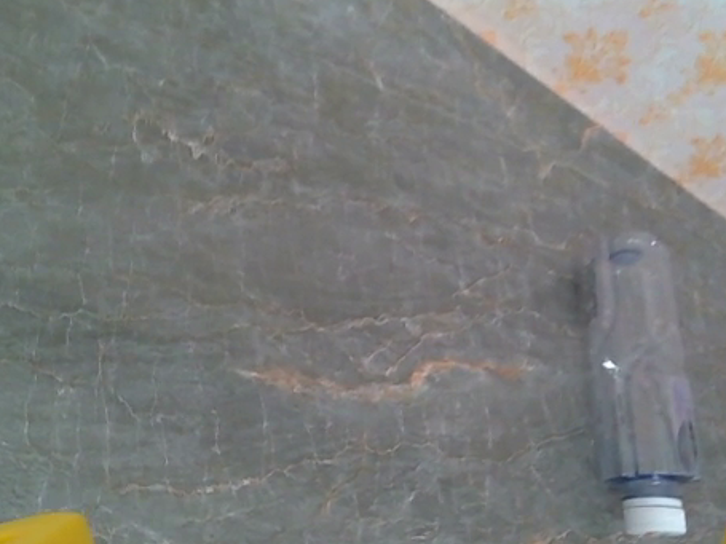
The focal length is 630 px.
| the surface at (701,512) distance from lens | 39.4 cm |
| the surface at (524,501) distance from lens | 33.3 cm |
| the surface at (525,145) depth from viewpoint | 45.2 cm |
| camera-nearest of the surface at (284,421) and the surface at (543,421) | the surface at (284,421) |
